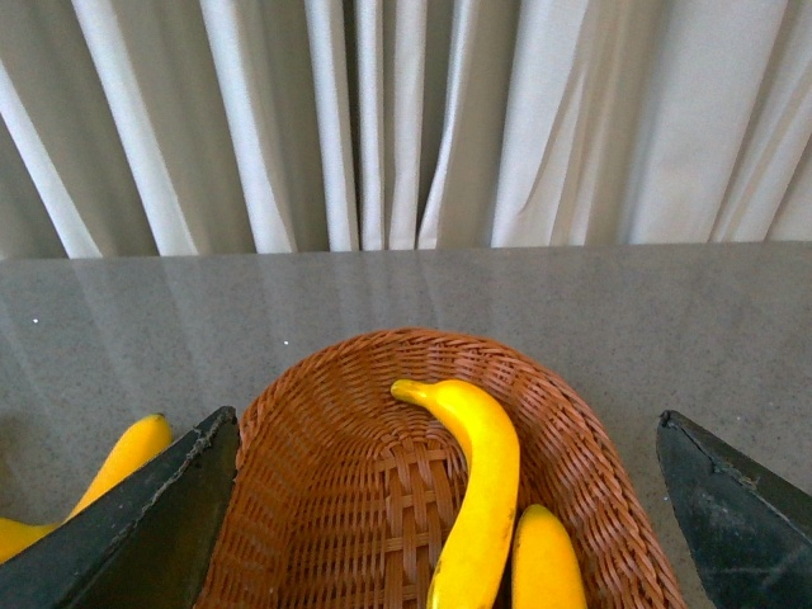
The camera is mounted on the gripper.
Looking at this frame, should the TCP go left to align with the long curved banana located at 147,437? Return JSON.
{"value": true}

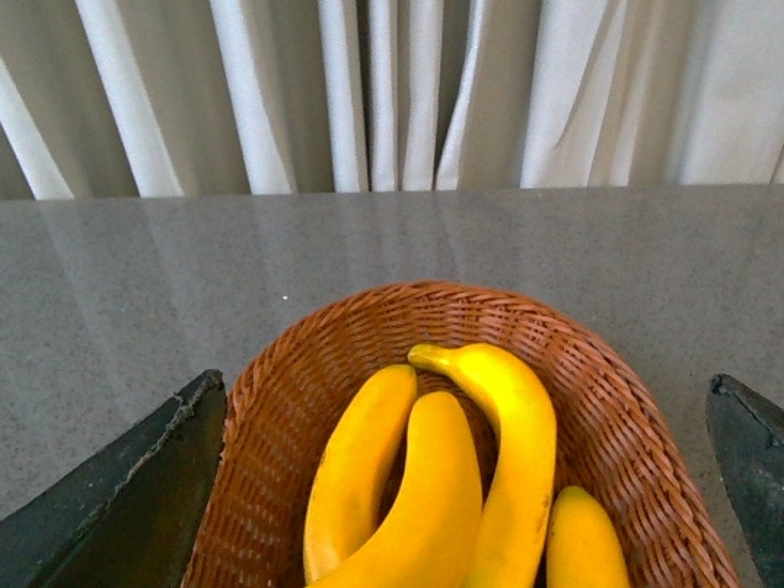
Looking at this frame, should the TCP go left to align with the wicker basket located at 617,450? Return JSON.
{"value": false}

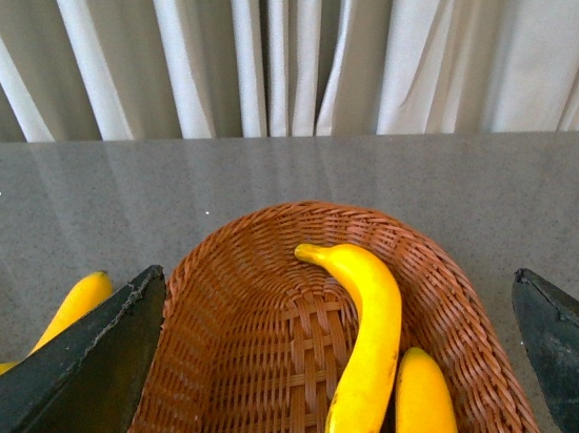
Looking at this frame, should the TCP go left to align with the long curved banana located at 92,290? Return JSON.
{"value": true}

